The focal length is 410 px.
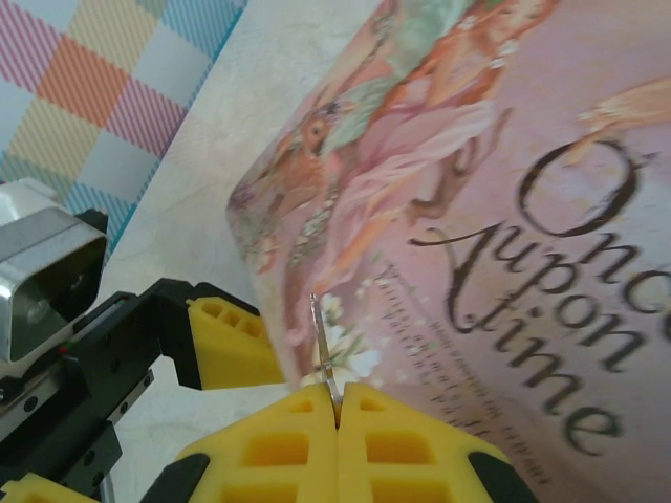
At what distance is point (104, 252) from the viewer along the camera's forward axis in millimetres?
162

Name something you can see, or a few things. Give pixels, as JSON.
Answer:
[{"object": "key", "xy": [321, 351]}]

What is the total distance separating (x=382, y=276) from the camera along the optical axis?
13.6 cm

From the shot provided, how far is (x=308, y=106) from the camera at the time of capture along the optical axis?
197 millimetres

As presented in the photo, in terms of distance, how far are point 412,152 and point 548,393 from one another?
87mm

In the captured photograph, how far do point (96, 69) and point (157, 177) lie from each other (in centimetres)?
16.6

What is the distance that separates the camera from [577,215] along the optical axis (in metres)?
0.10

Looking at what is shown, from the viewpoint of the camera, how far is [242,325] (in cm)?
21.8

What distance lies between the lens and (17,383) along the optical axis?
0.16 meters

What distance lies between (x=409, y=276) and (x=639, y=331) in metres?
0.06

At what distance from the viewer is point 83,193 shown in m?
0.61

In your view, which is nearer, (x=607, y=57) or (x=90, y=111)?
(x=607, y=57)

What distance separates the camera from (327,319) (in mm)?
146

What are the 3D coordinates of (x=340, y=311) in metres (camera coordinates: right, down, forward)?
(0.003, 0.020, 0.144)

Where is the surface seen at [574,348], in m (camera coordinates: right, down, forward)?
(0.054, 0.021, 0.091)

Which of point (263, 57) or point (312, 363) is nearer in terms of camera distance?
point (312, 363)

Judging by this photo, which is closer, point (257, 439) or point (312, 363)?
point (257, 439)

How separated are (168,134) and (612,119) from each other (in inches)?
25.81
